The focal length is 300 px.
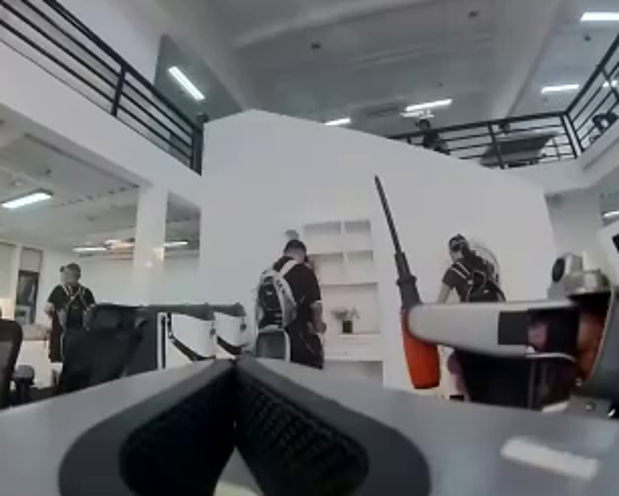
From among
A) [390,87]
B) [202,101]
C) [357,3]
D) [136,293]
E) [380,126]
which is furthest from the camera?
[380,126]

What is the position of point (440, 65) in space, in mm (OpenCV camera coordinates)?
(3122, -3952, 6122)

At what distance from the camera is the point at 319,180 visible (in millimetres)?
3495

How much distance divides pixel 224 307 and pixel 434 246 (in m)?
2.208

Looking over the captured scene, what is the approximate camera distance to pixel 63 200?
359.4 centimetres

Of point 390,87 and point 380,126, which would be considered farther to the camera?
point 380,126

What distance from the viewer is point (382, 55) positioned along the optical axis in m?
5.759

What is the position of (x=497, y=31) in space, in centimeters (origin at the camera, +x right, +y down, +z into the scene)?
(410.2, -421.3, 512.3)

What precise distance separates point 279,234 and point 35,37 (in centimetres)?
320.1

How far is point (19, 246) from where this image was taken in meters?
5.077

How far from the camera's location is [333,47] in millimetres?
5458

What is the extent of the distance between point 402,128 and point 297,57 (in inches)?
159.71

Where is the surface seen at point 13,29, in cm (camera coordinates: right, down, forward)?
(-226.2, -172.8, 128.8)

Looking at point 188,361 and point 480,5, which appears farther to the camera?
point 480,5

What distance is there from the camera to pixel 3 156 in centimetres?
219.3

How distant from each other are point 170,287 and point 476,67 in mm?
8498

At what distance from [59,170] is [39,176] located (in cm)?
35.3

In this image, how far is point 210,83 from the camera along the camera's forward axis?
4.994 m

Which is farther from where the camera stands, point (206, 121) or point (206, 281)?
point (206, 121)

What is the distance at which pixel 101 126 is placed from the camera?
7.165ft

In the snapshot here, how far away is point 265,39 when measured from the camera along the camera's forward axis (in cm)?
505.6

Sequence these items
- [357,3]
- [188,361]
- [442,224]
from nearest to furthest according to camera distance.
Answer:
[188,361]
[442,224]
[357,3]

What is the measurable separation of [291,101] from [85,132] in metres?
5.781
